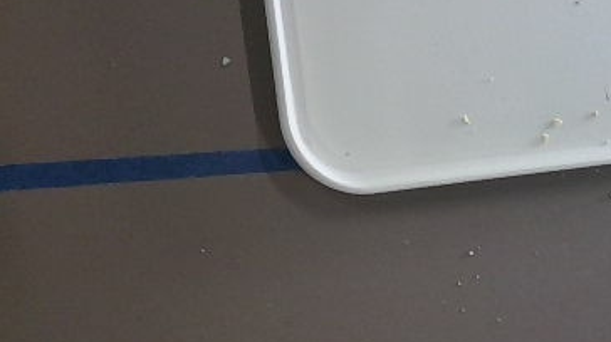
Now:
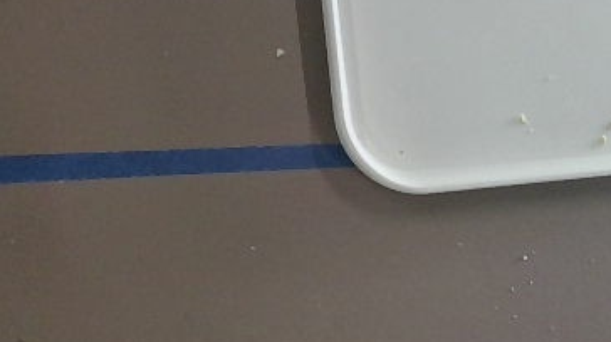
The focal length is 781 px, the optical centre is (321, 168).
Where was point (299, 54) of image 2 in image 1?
[245, 62]
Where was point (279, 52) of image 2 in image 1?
[225, 61]
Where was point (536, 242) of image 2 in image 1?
[481, 238]
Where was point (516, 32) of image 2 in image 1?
[457, 36]
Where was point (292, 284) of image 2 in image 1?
[243, 285]
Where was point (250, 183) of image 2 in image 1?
[199, 188]
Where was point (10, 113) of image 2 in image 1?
out of view
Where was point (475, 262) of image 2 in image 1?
[422, 259]
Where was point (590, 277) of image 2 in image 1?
[535, 270]
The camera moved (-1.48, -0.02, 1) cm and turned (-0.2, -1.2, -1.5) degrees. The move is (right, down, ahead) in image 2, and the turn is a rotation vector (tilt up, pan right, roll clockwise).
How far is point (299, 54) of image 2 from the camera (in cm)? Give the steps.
Same point in image 1: (245, 62)
Lens distortion: small
Without the rotation = (245, 62) rotated by (0.2, 1.2, 1.5) degrees = (264, 58)
Parallax in x = 264 − 299 = -35 px
Pixels from centre = 264 − 321 = -57 px
Depth = (focal length × move right − pixels from centre × move ahead) / parallax = (781 × (-1.48) − (-57) × 1) / (-35) = (-1155.88 − (-57)) / (-35) = -1098.88 / (-35) = 31.4 cm
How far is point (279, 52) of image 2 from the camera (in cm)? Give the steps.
Same point in image 1: (225, 61)
Lens distortion: small
Without the rotation = (225, 61) rotated by (0.2, 1.2, 1.5) degrees = (244, 56)
Parallax in x = 244 − 279 = -35 px
Pixels from centre = 244 − 321 = -77 px
Depth = (focal length × move right − pixels from centre × move ahead) / parallax = (781 × (-1.48) − (-77) × 1) / (-35) = (-1155.88 − (-77)) / (-35) = -1078.88 / (-35) = 30.8 cm
